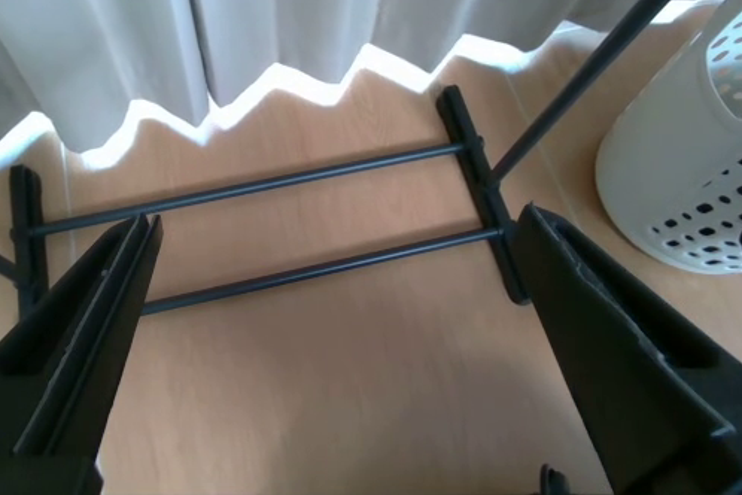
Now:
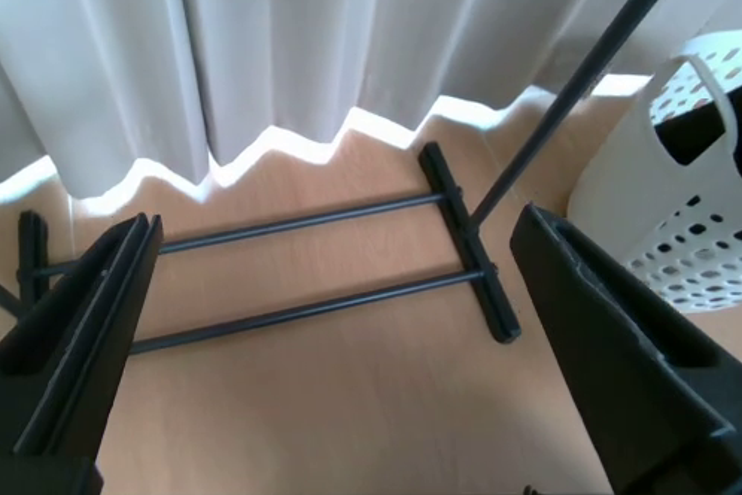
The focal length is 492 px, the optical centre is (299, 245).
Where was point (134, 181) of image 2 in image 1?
[131, 126]
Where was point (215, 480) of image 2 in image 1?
[222, 444]
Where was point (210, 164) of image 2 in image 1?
[210, 106]
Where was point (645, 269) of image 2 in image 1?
[680, 229]
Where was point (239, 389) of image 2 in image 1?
[245, 352]
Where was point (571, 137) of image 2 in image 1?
[607, 79]
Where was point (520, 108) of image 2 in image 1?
[551, 47]
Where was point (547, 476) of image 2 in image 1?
[564, 441]
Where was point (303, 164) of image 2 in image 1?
[310, 106]
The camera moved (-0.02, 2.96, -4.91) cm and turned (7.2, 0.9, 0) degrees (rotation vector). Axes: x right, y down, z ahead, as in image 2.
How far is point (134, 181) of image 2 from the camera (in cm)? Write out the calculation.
Match in image 1: (131, 126)
Lens distortion: small
Corrected for the turn = (131, 126) rotated by (-7.2, -0.9, 0) degrees = (126, 189)
Parallax in x = 126 − 134 = -8 px, too small to triangulate
Estimated depth ≈ 95.3 cm
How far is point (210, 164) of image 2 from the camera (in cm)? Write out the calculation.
Match in image 1: (210, 106)
Lens distortion: small
Corrected for the turn = (210, 106) rotated by (-7.2, -0.9, 0) degrees = (204, 170)
Parallax in x = 204 − 210 = -6 px, too small to triangulate
Estimated depth ≈ 96.3 cm
